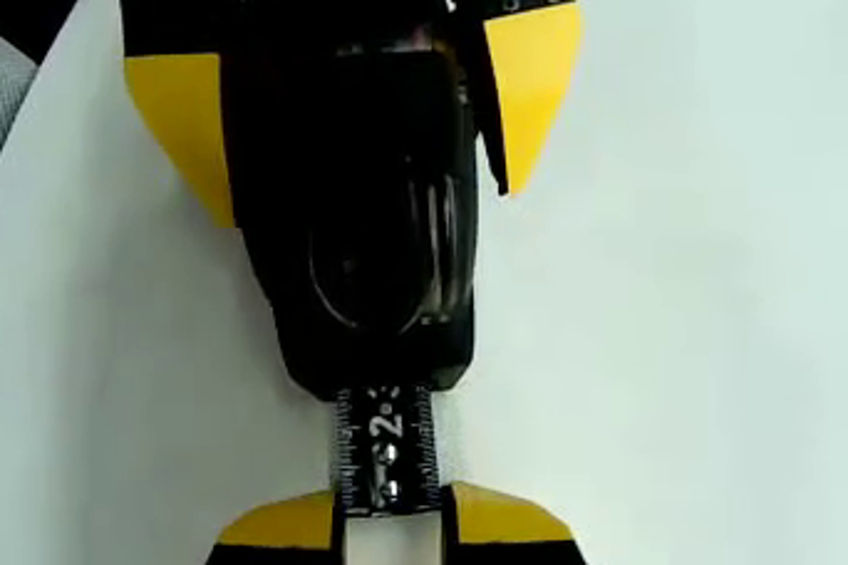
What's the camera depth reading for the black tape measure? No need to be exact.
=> 5 inches.
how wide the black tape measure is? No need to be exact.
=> 1 inch.
